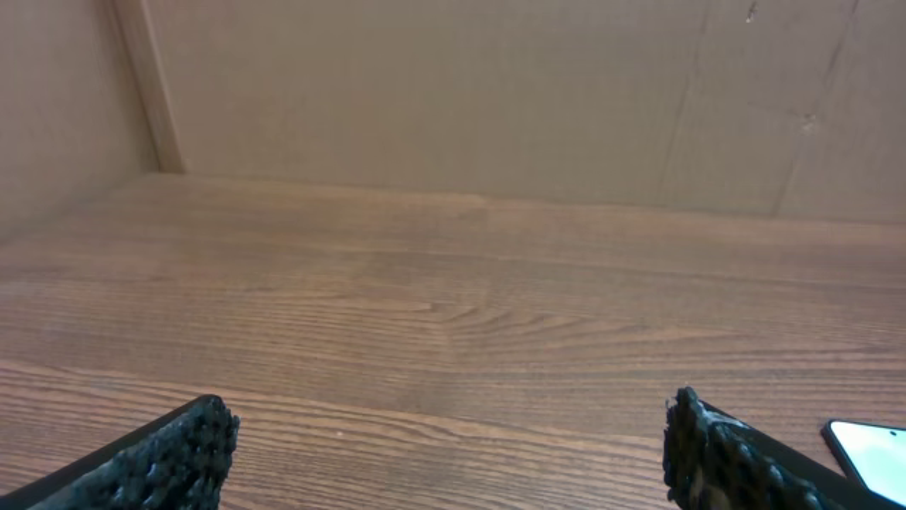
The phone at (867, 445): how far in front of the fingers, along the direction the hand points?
12.9 cm

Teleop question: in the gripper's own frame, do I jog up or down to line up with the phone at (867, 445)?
down

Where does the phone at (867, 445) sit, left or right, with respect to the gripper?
right

